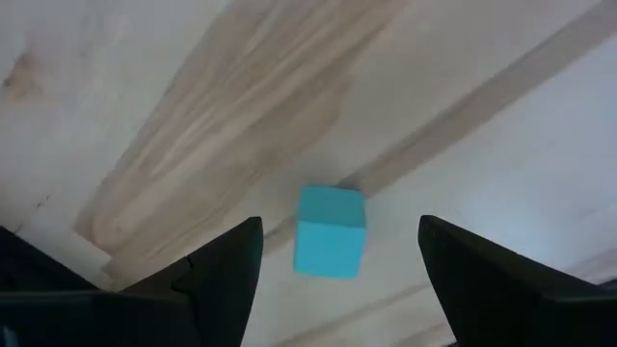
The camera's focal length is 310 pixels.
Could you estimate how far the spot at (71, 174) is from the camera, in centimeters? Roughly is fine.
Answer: About 16cm
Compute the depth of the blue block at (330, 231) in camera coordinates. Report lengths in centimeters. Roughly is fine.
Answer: About 13cm
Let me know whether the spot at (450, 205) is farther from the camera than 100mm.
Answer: Yes
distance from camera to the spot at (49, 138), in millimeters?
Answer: About 150mm
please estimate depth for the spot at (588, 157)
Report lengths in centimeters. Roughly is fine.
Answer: About 14cm
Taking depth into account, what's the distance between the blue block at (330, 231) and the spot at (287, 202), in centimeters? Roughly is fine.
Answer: About 4cm
